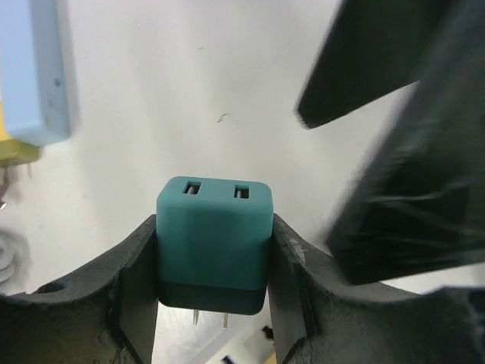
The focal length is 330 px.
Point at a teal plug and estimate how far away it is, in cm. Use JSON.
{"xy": [215, 212], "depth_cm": 10.9}
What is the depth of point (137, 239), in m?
0.109
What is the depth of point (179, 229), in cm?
11.2
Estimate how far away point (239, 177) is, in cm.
25.0
